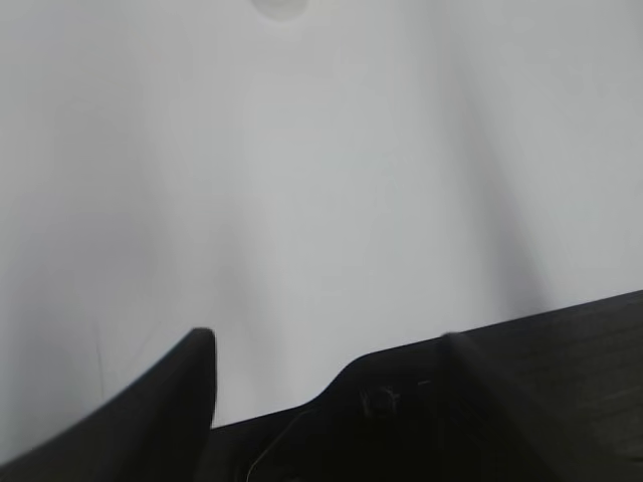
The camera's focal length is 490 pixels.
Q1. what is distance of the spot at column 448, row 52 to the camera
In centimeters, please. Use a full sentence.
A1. The estimated depth of the spot at column 448, row 52 from the camera is 46.4 centimeters.

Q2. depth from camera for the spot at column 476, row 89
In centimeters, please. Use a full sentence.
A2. From where the picture was taken, the spot at column 476, row 89 is about 46.0 centimeters away.

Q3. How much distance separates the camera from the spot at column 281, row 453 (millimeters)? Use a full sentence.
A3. In camera coordinates, the spot at column 281, row 453 has a depth of 353 millimeters.

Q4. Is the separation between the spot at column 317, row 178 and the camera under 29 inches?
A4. Yes.

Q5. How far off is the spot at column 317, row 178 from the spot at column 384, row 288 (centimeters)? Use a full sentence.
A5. The 3D distance between the spot at column 384, row 288 and the spot at column 317, row 178 comes to 10.6 centimeters.

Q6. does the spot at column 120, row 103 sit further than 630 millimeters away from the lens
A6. No.

